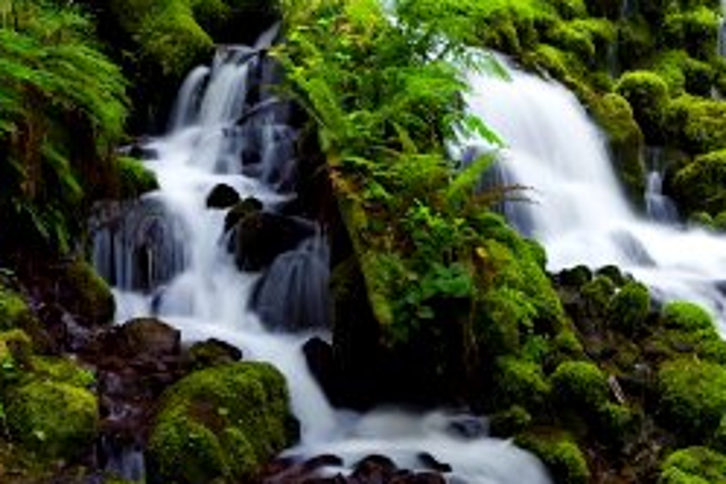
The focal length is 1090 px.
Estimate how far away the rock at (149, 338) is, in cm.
618.8
